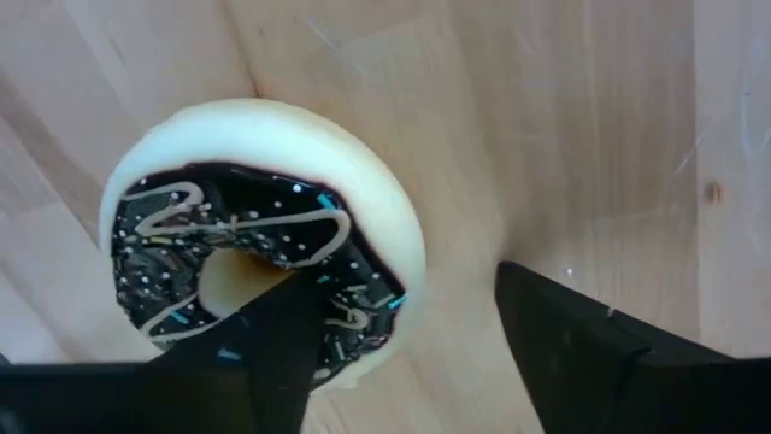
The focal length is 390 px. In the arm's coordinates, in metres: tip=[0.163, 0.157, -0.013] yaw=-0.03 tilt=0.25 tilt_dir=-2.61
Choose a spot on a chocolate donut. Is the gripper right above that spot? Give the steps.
Chocolate donut: at (253, 197)
Going straight down, the gripper lands at: (420, 283)
Error right in the image ≈ -0.033 m
Error up in the image ≈ 0.034 m
Image right, in the arm's axes = (cos(yaw), sin(yaw)) = (cos(-0.03), sin(-0.03)) = (1.000, -0.030)
Image up, in the arm's axes = (-sin(yaw), cos(yaw)) = (0.030, 1.000)
Move = error right * image right + error up * image up = -0.033 * (1.000, -0.030) + 0.034 * (0.030, 1.000) = (-0.032, 0.035) m
Goal = tip + move = (0.163, 0.157) + (-0.032, 0.035) = (0.131, 0.192) m
Distance to move = sqrt((-0.032)^2 + 0.035^2) = 0.047 m
Lined up (within 0.02 m)? 0.047 >= 0.02, so no
